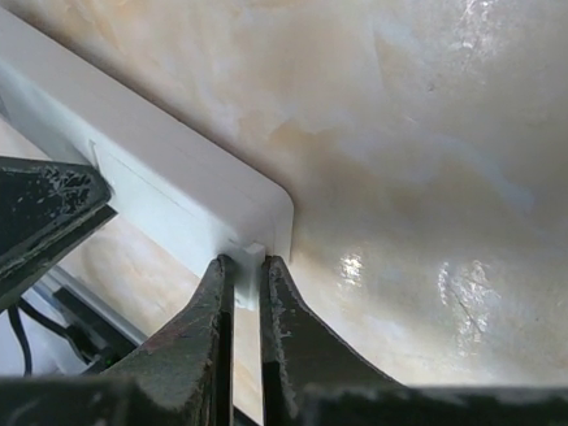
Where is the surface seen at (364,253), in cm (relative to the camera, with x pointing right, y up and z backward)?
(1.9, -1.0, -13.7)

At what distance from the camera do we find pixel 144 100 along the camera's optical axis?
161mm

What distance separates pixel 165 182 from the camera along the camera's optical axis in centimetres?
14.2

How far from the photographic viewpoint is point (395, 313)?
143 mm

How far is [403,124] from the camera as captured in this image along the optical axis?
105 mm

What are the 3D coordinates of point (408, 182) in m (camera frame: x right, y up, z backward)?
(0.025, 0.006, -0.113)

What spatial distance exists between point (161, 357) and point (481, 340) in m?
0.08

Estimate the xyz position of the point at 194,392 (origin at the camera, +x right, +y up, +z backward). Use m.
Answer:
(-0.010, -0.020, -0.065)

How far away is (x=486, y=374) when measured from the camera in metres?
0.13

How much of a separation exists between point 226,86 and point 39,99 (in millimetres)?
69

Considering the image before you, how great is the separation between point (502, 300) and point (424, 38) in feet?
0.18

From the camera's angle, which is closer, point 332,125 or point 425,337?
point 332,125

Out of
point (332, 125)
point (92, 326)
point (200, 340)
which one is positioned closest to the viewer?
point (200, 340)

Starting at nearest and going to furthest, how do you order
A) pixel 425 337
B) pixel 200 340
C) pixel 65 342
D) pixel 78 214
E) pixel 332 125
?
pixel 200 340
pixel 332 125
pixel 425 337
pixel 78 214
pixel 65 342

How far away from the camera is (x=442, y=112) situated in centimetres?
9.8

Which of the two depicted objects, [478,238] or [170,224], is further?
[170,224]

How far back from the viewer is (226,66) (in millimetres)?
132

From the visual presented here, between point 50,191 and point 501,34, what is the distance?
0.13 metres

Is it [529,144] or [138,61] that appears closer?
[529,144]

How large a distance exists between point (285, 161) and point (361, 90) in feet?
0.12

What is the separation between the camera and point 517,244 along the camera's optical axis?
4.06 inches

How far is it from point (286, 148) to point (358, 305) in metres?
0.05

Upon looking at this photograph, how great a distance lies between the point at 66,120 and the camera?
16.2 centimetres
